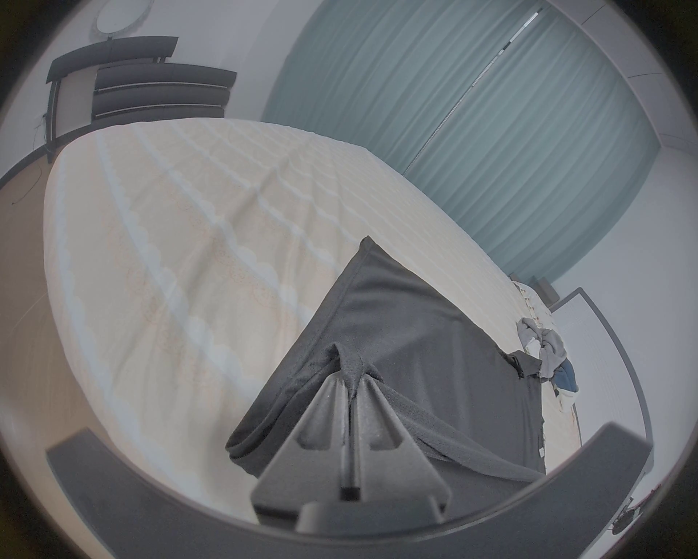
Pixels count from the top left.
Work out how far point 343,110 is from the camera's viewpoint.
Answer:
Point 343,110 appears at a camera distance of 1320 millimetres.
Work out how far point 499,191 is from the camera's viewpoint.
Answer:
Point 499,191 appears at a camera distance of 1164 millimetres.
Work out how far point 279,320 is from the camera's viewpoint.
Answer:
Point 279,320 appears at a camera distance of 143 millimetres.
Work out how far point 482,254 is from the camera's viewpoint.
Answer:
Point 482,254 appears at a camera distance of 916 millimetres.
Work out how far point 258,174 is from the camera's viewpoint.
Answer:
Point 258,174 appears at a camera distance of 255 millimetres.
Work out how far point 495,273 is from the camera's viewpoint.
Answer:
Point 495,273 appears at a camera distance of 851 millimetres.
